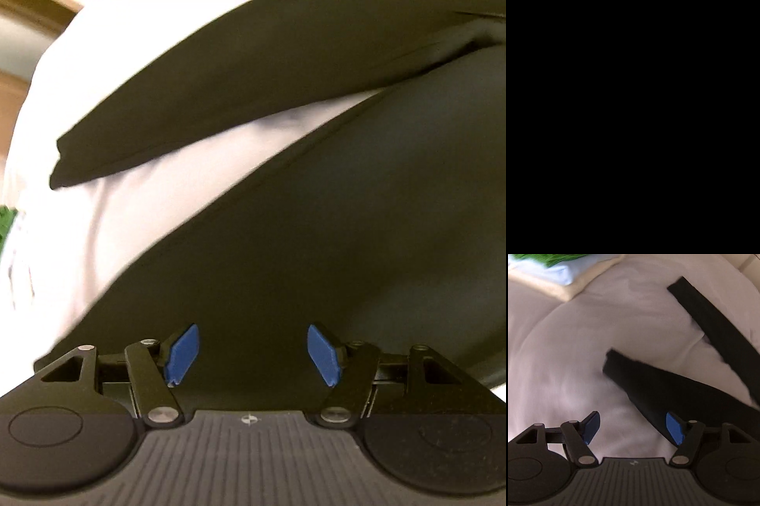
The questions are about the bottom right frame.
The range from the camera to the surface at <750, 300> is 64.3 centimetres.
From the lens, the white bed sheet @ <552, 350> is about 25.8 centimetres away.
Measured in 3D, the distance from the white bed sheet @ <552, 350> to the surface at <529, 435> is 21.7 centimetres.
